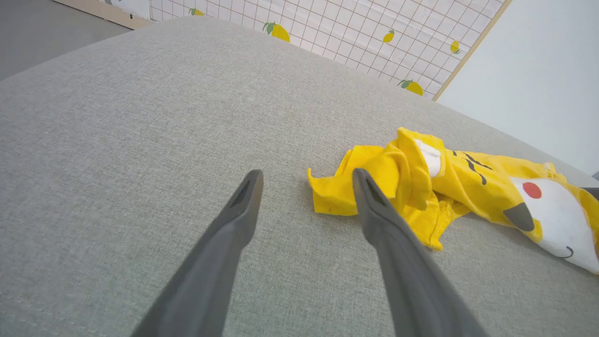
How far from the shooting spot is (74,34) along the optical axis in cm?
85.2

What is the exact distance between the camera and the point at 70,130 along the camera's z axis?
0.17 m

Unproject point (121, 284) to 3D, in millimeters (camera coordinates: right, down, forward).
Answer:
(-101, 71, 124)

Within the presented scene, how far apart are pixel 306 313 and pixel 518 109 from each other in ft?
4.63

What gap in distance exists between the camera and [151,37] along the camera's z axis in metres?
0.31

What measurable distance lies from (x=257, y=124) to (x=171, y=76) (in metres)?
0.11

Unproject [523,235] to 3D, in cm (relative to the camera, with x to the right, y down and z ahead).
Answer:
(23.4, 7.9, 22.8)

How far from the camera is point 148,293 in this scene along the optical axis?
12.5cm

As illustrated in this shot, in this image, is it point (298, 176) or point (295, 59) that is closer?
point (298, 176)

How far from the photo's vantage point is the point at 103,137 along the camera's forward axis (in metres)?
0.17

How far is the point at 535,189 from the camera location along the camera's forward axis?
22.5cm

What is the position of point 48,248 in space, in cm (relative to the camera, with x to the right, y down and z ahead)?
(-14.5, 5.1, 12.2)

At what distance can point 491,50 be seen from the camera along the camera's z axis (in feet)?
3.03

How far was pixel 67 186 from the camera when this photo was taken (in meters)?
0.14

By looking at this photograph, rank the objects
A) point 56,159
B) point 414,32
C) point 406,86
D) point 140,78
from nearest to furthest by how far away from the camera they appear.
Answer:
point 56,159
point 140,78
point 414,32
point 406,86

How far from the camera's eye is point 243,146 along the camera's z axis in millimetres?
202

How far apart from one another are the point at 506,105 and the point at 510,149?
931 millimetres

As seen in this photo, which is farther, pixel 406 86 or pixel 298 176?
pixel 406 86

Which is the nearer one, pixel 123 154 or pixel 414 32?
pixel 123 154

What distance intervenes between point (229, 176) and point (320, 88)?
189 millimetres

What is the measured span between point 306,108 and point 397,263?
220 mm

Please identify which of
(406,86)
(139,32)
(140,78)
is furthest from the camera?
(406,86)

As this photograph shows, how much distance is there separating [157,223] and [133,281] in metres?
0.04
